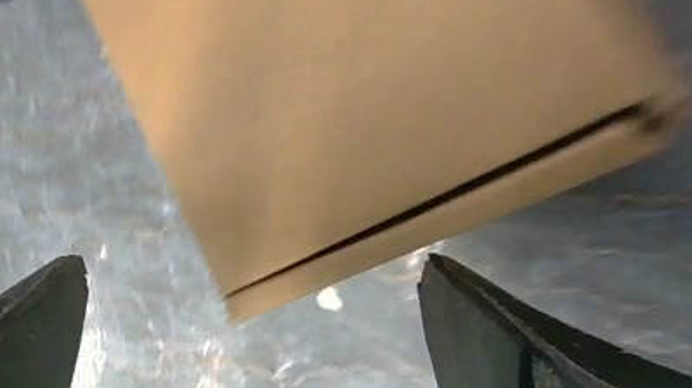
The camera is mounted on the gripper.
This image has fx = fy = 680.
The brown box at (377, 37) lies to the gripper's right.
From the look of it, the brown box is 4 inches from the camera.
